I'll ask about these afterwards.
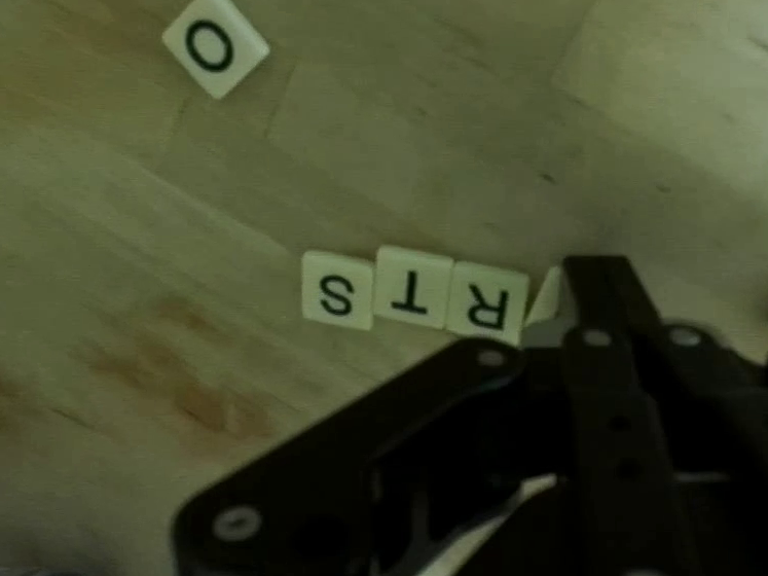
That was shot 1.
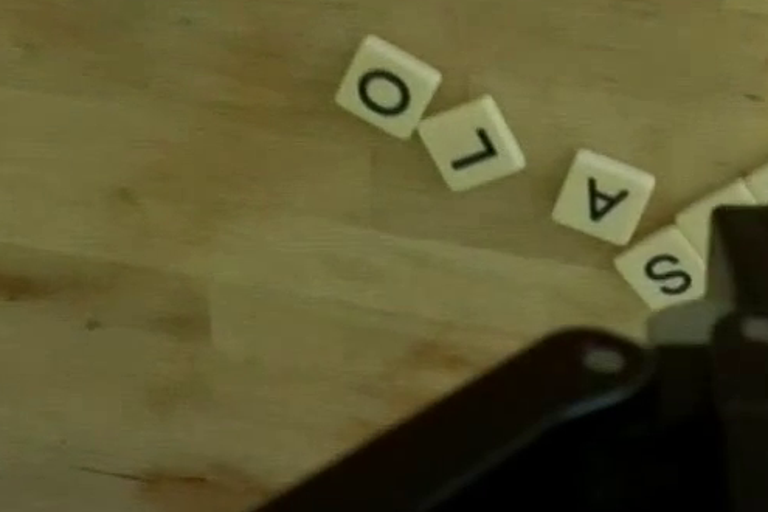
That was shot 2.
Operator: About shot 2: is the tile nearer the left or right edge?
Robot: right
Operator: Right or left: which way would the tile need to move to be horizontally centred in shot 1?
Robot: right
